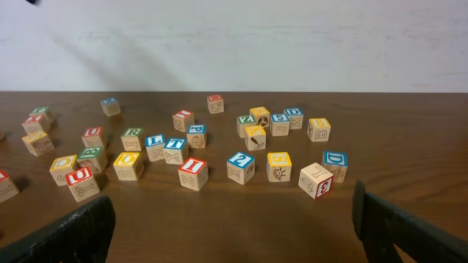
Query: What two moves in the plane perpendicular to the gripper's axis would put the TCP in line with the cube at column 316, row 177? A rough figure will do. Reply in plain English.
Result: To center the cube at column 316, row 177 on the tool axis, the gripper moves 10cm right and 11cm down.
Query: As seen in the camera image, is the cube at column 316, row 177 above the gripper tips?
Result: Yes.
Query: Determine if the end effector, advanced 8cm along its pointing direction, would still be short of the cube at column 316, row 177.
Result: yes
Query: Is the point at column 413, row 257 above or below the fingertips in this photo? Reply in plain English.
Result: The point at column 413, row 257 appears below the fingertips in the photo.
